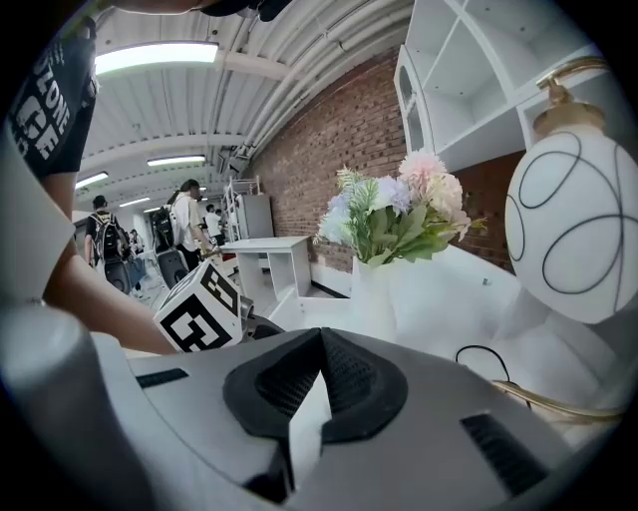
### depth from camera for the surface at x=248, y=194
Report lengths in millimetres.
Its depth is about 2945 mm.

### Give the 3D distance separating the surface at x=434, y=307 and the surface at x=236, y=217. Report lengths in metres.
My estimate is 3.256 m.

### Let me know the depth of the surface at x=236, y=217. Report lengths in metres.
Around 2.757 m.

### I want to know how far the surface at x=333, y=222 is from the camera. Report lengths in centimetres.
About 19.7 cm from the camera.

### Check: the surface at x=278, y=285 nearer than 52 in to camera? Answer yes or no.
no

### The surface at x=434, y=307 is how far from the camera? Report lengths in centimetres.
Close to 38.5 cm.

